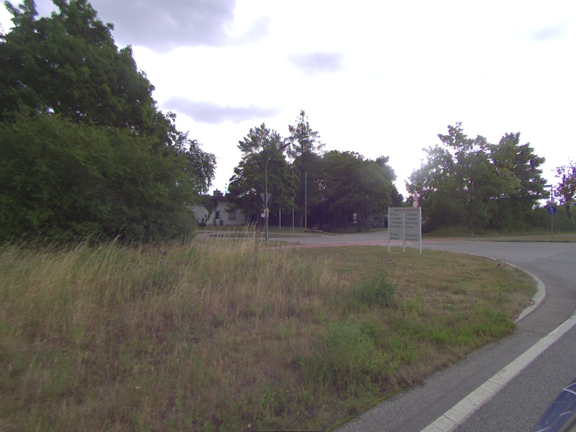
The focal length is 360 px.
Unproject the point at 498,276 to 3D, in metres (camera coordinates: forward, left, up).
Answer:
(7.99, -4.69, -1.30)

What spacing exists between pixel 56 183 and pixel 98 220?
1616 millimetres

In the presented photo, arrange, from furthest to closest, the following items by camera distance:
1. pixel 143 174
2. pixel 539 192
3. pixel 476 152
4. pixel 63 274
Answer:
pixel 539 192 → pixel 476 152 → pixel 143 174 → pixel 63 274

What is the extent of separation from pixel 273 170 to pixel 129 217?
22718 mm

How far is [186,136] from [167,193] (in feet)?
37.1

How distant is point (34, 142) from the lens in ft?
35.3

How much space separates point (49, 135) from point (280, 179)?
22384 millimetres

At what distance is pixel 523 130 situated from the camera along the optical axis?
37111mm

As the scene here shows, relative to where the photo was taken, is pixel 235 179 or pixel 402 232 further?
pixel 235 179

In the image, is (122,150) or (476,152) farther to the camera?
(476,152)

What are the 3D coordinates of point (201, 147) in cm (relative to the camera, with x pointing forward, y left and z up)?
(2161, 524, 401)

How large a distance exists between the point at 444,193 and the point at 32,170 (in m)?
30.3

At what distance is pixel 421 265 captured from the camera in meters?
9.55

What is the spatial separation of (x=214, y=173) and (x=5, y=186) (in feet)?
42.4

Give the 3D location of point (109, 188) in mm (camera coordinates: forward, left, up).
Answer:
(12229, 6097, 911)

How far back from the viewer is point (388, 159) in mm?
71677

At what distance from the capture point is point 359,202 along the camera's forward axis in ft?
184

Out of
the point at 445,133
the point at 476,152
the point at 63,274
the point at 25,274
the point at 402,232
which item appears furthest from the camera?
the point at 445,133

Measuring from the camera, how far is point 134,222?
11282mm

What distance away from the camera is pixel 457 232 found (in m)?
32.5

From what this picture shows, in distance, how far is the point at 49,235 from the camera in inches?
427

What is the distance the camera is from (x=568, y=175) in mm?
42837
